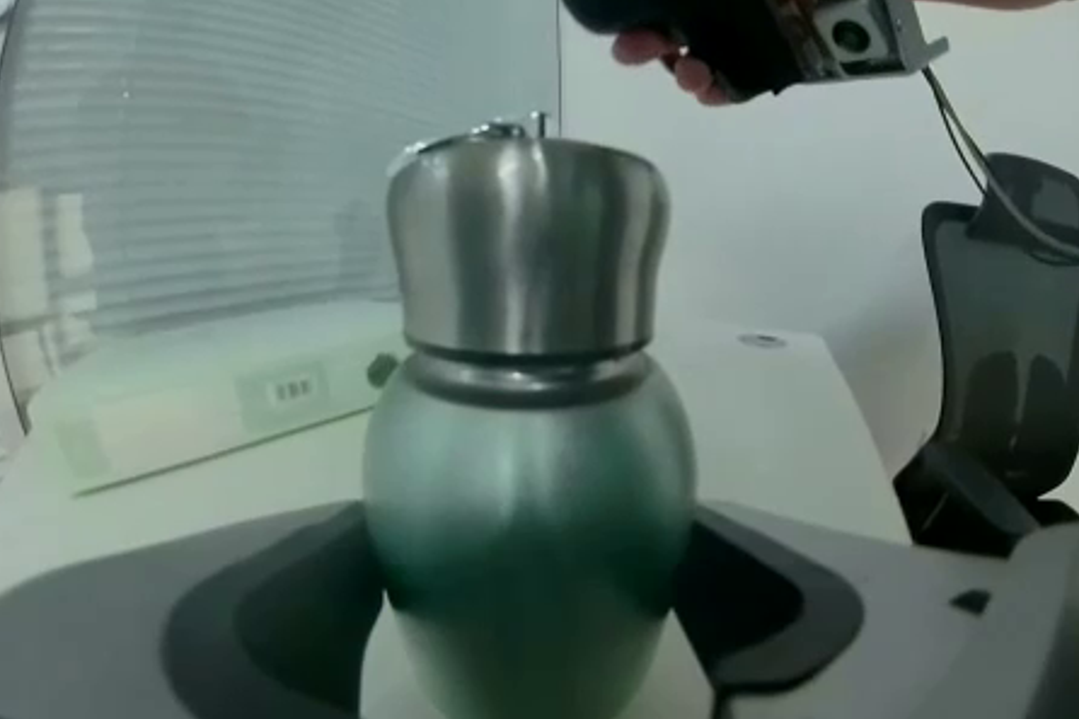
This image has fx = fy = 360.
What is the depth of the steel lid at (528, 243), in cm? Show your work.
Real size ≈ 4.5 cm
Edges: (528, 129), (528, 364)
Apparent size = 364 - 129 = 235 px
Distance = focal length * real size / apparent size = 360 * 4.5 / 235 = 6.9 cm
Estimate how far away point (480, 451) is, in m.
0.071
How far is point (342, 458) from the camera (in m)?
0.210
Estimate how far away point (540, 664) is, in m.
0.076
